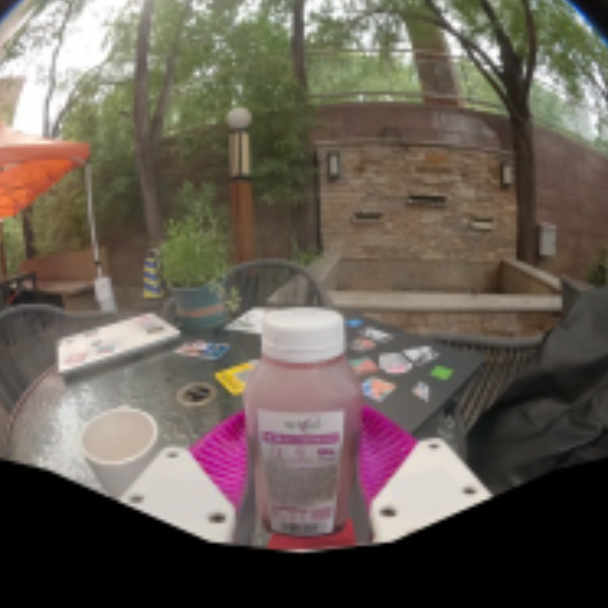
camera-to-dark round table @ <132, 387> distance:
0.39 m
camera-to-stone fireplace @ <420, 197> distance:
2.99 m
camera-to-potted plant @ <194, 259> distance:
0.67 m
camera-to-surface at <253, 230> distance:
2.70 m
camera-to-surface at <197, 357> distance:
0.49 m
